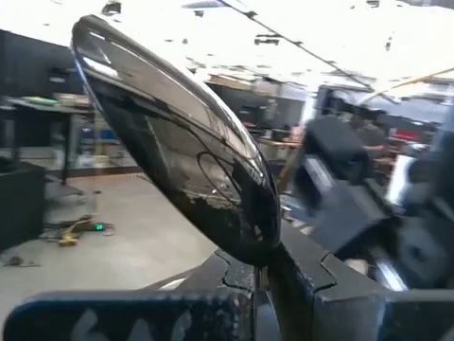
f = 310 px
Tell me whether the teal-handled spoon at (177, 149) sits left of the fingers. yes
